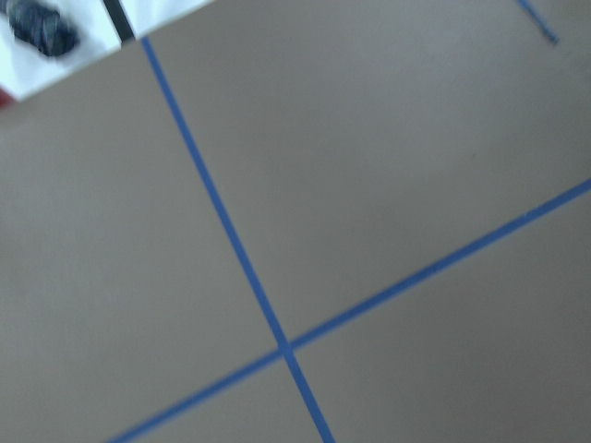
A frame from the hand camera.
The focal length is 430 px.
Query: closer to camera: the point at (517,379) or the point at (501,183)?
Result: point at (517,379)
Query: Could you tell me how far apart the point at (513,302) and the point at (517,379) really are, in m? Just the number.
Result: 0.073
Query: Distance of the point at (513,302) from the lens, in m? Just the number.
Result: 0.423
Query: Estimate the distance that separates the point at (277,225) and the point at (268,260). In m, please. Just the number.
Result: 0.042
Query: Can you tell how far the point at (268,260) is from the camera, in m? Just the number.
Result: 0.474
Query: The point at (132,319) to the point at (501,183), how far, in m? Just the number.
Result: 0.430
